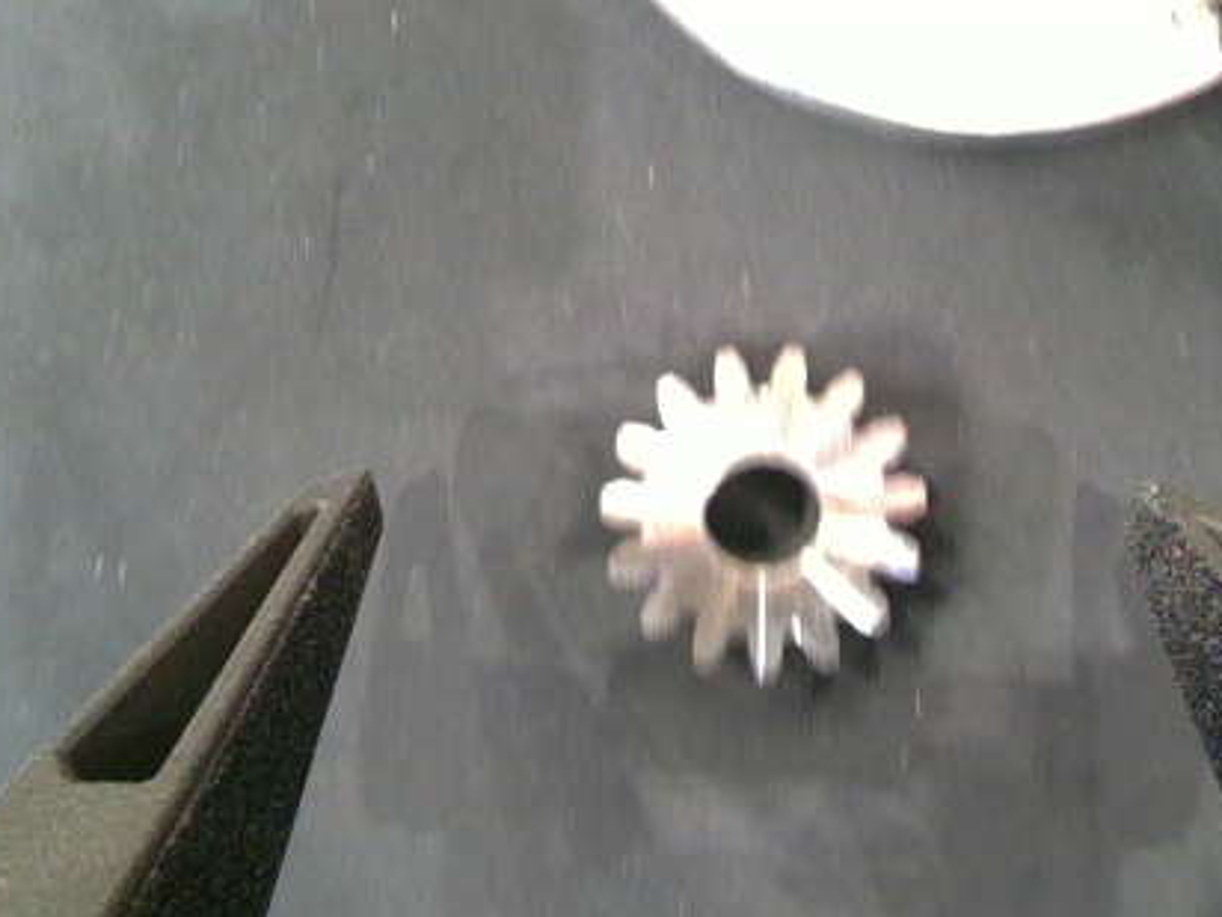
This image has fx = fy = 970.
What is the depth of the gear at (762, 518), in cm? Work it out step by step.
Actual size ≈ 4.0 cm
Edges: (757, 388), (770, 685)
Size in pixels = √((770 - 757)² + (685 - 388)²) = 297 px
Depth = focal length · actual size / size in pixels = 970 · 4.0 / 297 = 13.1 cm
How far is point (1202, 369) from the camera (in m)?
0.149
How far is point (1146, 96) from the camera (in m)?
0.136
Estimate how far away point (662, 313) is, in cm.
14.9
